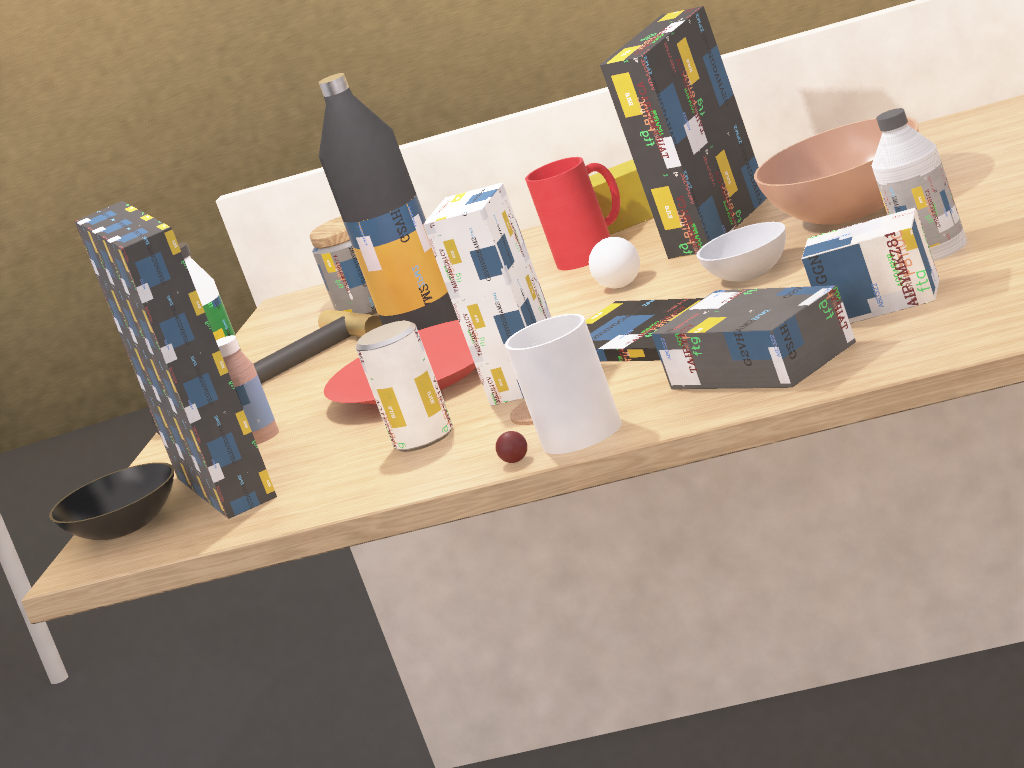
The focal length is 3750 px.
Along the viewing direction, how far away is the spot at x=444, y=286, in centimetres? Roughly is fine. Say it as you would aloud.
=> Four hundred twenty-two centimetres
How far away from the viewer does the box @ x=487, y=280 sit, in centimetres? Roughly is fine. Say it as you would aloud.
=> Three hundred eighty-five centimetres
How far is the can @ x=404, y=386 located from the spot at x=342, y=270, in centimetres? Roughly is fine. Say it as you would aloud.
=> Fifty-seven centimetres
the depth at the bowl @ x=744, y=251, in centimetres? Roughly is fine. Say it as you would aloud.
=> Four hundred six centimetres
Looking at this photo, what's the depth of the spot at x=563, y=285, in centimetres? Roughly is fine. Say it as you would aloud.
=> Four hundred twenty-four centimetres
